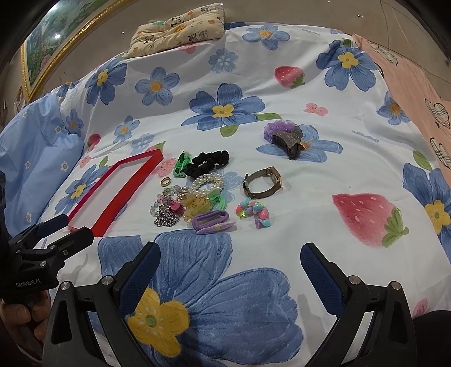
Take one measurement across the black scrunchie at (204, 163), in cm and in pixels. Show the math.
Real size ≈ 9.1 cm
Opposite edges: (184, 171), (228, 153)
Size in the image = √((228 - 184)² + (171 - 153)²) = 48 px
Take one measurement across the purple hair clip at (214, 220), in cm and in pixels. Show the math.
Real size ≈ 4.6 cm
Opposite edges: (193, 227), (228, 217)
Size in the image = √((228 - 193)² + (227 - 217)²) = 36 px
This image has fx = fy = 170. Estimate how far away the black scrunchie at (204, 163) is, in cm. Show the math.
Depth = focal length × real size / size in the image = 170 × 9.1 / 48 = 32.2 cm
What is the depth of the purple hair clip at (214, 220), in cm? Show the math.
Depth = focal length × real size / size in the image = 170 × 4.6 / 36 = 21.7 cm
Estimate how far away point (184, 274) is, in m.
0.165
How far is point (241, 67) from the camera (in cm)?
51.8
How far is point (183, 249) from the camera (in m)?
0.179
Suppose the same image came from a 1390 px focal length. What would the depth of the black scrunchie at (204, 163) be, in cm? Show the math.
Depth = focal length × real size / size in the image = 1390 × 9.1 / 48 = 263.5 cm
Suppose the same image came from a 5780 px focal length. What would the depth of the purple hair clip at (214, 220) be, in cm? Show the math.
Depth = focal length × real size / size in the image = 5780 × 4.6 / 36 = 738.6 cm
